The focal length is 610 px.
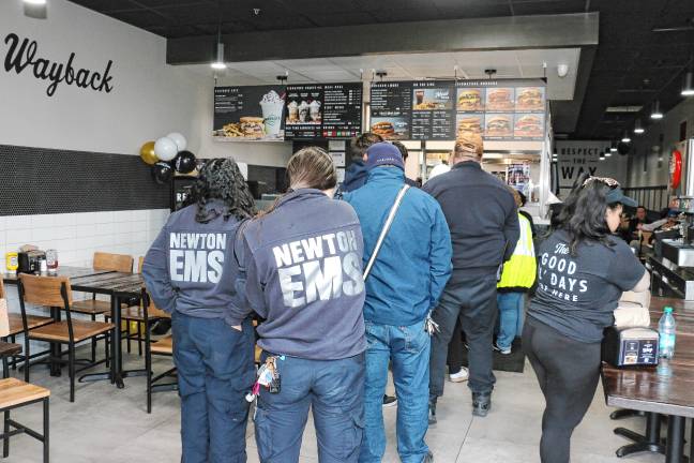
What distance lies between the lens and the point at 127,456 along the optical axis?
345 centimetres

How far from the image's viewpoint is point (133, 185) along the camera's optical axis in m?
6.61

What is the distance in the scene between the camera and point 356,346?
228cm

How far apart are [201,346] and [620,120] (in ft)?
49.8

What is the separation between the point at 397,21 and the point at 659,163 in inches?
465

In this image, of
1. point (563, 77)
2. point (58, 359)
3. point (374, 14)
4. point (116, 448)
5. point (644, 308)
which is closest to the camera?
point (644, 308)

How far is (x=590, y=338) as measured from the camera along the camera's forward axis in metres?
2.48

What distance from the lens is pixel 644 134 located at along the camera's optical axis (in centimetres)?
1772

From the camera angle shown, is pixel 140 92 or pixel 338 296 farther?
pixel 140 92

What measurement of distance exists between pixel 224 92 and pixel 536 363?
5.85 meters

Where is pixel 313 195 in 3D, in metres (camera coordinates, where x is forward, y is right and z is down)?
(2.26, -0.12, -0.13)

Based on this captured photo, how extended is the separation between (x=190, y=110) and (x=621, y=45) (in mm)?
5363

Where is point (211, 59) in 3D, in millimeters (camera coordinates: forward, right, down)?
(6703, -1486, -1886)

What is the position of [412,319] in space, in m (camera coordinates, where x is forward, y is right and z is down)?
(2.90, 0.31, 0.42)

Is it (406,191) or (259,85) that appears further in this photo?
(259,85)

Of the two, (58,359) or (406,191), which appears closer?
(406,191)

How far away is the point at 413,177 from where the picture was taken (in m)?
10.2

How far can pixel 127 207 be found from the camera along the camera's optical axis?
6535mm

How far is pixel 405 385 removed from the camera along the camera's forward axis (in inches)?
117

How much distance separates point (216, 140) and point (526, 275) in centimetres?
458

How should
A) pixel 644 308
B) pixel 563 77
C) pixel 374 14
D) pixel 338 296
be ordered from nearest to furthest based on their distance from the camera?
pixel 338 296
pixel 644 308
pixel 374 14
pixel 563 77

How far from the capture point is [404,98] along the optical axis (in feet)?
23.1

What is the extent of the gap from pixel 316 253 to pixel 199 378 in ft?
3.49
